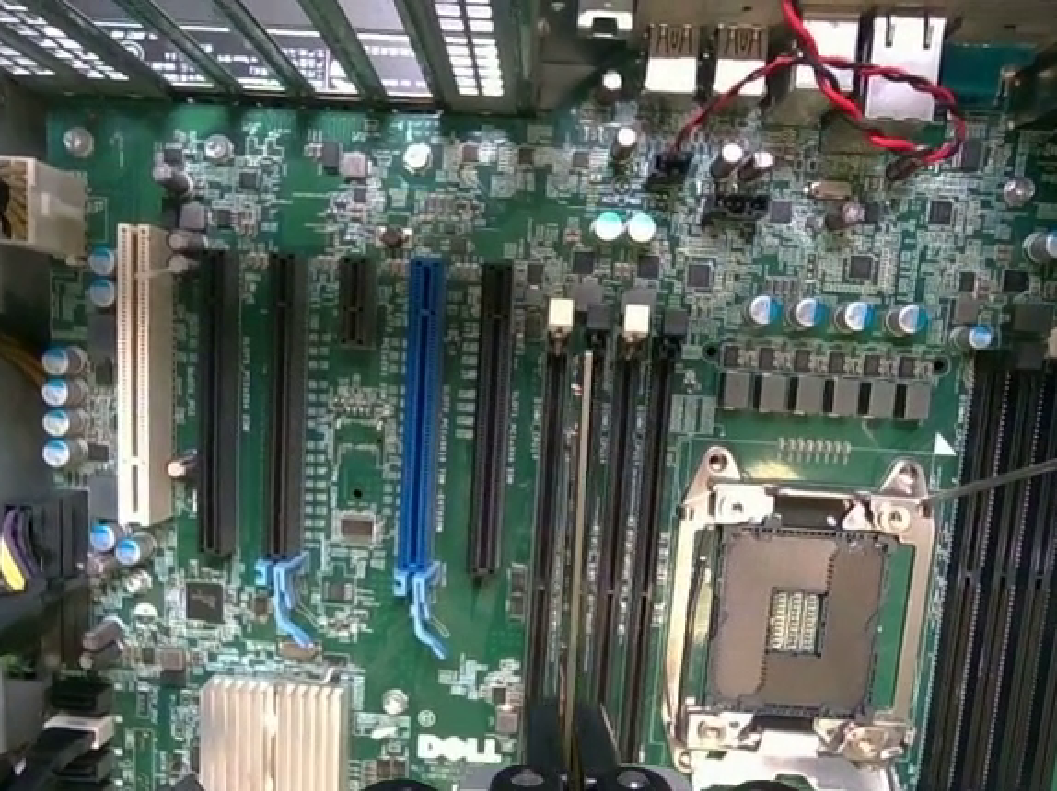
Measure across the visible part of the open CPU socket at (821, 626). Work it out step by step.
True size ≈ 7.7 cm
Edge pixels: (673, 616), (923, 633)
Size in pixels = √((923 − 673)² + (633 − 616)²) = 251 px
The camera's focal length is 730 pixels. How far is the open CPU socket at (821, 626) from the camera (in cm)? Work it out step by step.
Depth = focal length × true size / size in pixels = 730 × 7.7 / 251 = 22.4 cm
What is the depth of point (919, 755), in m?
0.225
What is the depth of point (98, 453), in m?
0.222
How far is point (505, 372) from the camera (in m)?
0.212
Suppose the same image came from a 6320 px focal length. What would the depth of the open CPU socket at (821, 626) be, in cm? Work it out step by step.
Depth = focal length × true size / size in pixels = 6320 × 7.7 / 251 = 193.9 cm
